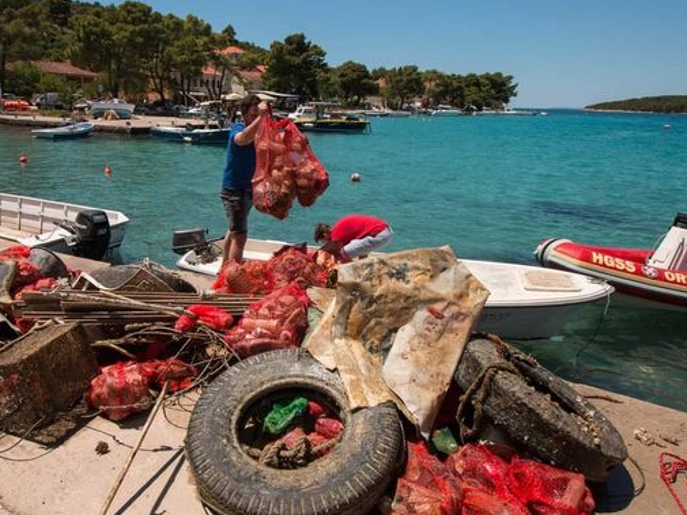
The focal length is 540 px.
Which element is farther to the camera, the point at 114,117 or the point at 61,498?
the point at 114,117

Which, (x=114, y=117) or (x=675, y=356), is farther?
(x=114, y=117)

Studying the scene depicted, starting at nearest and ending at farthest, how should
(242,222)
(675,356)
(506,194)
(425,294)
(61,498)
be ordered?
(61,498), (425,294), (242,222), (675,356), (506,194)

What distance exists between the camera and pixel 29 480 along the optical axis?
3216 millimetres

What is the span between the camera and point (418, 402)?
12.0ft

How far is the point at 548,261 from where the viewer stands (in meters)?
10.8

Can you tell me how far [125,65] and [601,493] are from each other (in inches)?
2912

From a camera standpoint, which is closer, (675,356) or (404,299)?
(404,299)

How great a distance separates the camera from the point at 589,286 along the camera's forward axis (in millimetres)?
7929

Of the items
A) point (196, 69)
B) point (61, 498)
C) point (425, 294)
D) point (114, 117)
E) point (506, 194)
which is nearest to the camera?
point (61, 498)

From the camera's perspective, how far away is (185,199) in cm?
2390

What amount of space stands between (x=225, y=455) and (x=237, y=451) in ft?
0.30

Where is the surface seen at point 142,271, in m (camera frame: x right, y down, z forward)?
(-2.13, 0.14, 5.46)

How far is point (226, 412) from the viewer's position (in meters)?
3.58

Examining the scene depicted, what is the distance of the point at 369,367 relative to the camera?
3.78m

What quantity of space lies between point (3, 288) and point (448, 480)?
425 centimetres

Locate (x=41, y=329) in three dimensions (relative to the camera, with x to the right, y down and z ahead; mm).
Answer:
(-2523, 604, 4211)

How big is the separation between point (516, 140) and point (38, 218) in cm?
8119

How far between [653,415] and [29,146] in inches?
1742

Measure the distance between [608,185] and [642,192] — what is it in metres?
2.66

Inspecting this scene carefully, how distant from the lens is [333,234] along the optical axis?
694 centimetres

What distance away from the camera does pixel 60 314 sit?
4.44 meters

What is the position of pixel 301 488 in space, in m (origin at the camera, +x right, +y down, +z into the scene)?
(-0.25, 1.32, 3.10)
